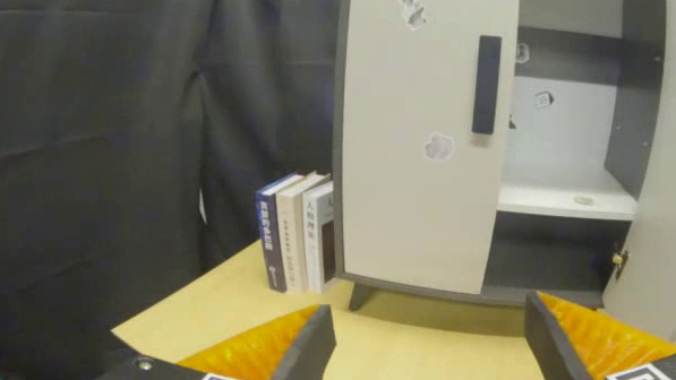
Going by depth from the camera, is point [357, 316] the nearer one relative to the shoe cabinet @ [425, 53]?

nope

